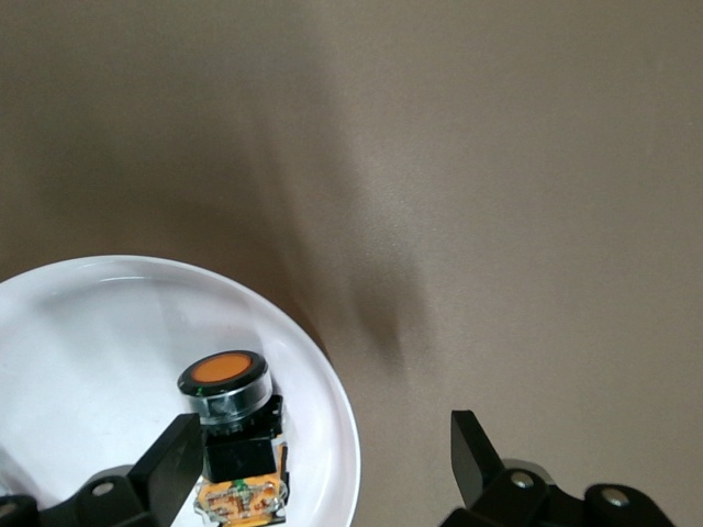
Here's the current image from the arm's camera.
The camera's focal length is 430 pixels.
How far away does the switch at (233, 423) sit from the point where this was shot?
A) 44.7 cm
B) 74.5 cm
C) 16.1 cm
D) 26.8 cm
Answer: C) 16.1 cm
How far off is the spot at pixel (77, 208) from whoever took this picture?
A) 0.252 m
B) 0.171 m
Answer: B) 0.171 m
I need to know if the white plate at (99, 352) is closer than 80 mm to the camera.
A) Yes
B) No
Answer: B) No
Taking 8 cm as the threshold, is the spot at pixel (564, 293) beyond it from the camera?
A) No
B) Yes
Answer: B) Yes
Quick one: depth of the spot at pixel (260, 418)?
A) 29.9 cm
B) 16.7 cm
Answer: B) 16.7 cm
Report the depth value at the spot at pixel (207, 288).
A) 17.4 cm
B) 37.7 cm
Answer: A) 17.4 cm
